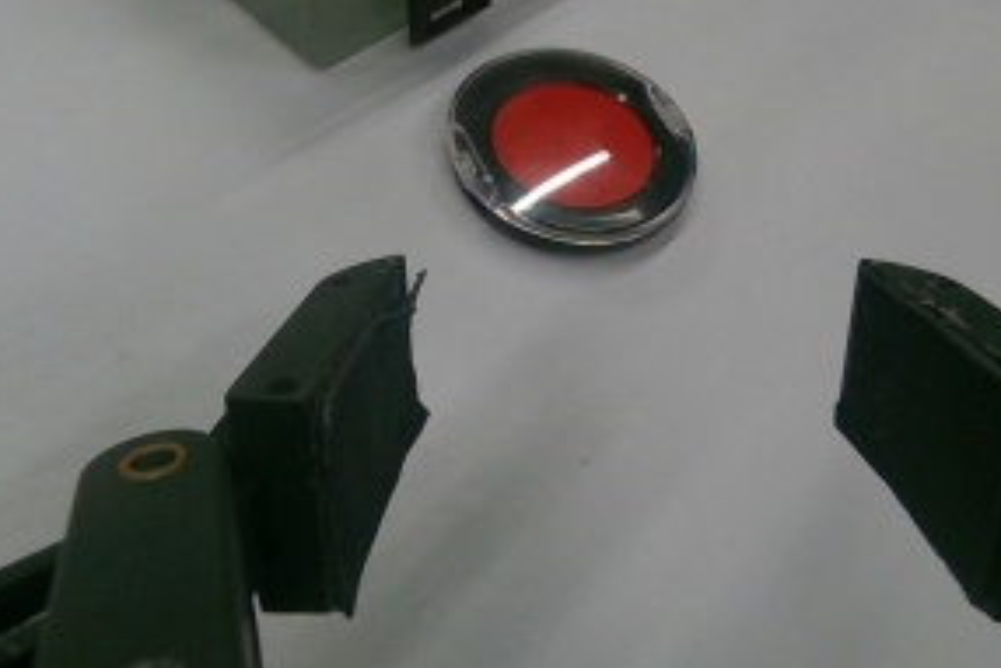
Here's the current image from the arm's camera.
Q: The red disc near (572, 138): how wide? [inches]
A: About 1.5 in, judging by the image.
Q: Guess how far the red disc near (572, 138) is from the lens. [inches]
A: 7.3 in or so.
